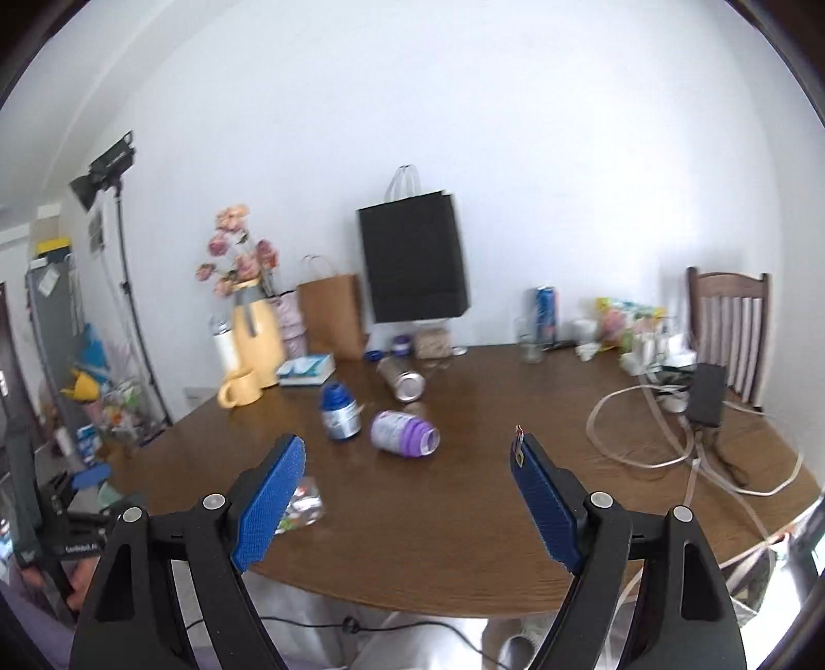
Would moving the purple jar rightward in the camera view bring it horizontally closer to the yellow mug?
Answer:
No.
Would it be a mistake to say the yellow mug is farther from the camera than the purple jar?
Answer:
No.
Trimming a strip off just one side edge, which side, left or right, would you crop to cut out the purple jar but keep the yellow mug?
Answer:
Right.
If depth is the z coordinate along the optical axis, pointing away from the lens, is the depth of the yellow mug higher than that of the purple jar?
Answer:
Yes.
